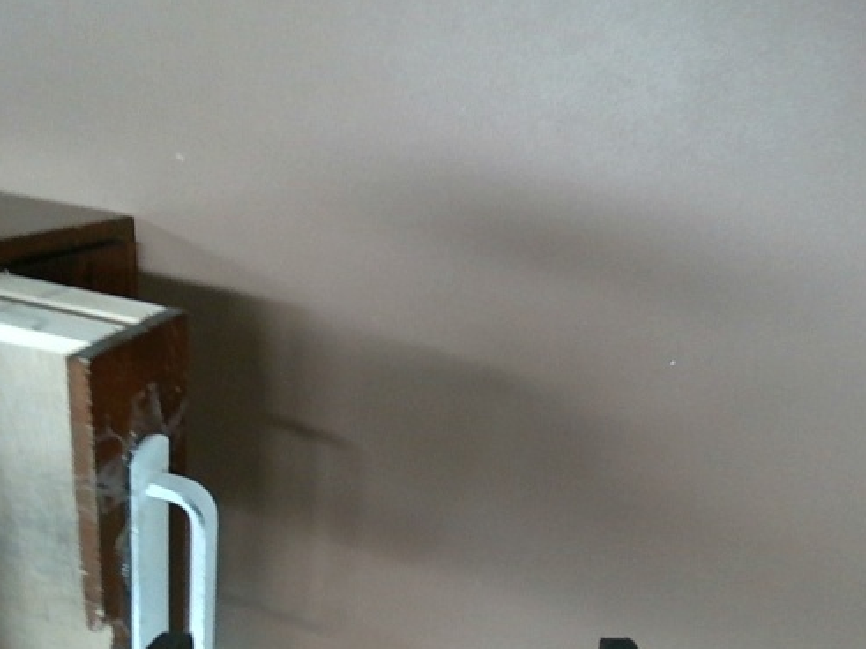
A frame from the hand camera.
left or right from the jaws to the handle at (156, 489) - left
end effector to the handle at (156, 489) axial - 16.3 centimetres
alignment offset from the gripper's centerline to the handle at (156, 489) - left 12.4 centimetres, down 2.0 centimetres
